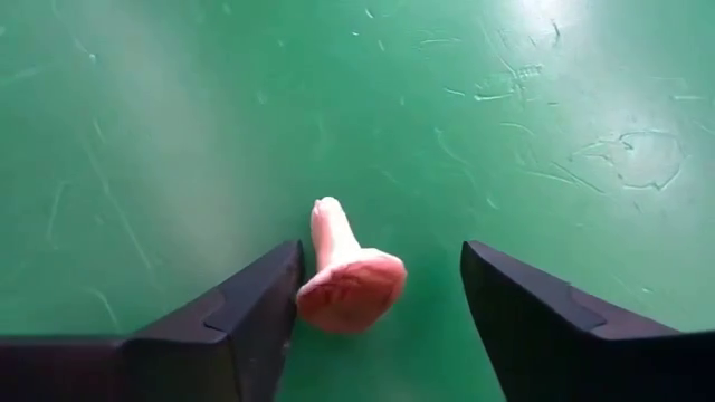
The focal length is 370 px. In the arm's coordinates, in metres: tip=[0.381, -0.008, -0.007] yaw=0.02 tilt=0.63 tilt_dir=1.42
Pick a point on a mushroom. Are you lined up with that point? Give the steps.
Mushroom: pixel (344, 283)
Spot straight below the gripper: (391, 261)
Error right in the image ≈ -0.016 m
Error up in the image ≈ -0.008 m
Image right, in the arm's axes = (cos(yaw), sin(yaw)) = (cos(0.02), sin(0.02)) = (1.000, 0.020)
Image up, in the arm's axes = (-sin(yaw), cos(yaw)) = (-0.020, 1.000)
Move = error right × image right + error up × image up = -0.016 × (1.000, 0.020) + (-0.008) × (-0.020, 1.000) = (-0.016, -0.008) m
Goal = tip + move = (0.381, -0.008) + (-0.016, -0.008) = (0.365, -0.016) m
Distance to move = √((-0.016)² + (-0.008)²) = 0.018 m
Lined up (within 0.02 m)? 0.018 < 0.02, so yes
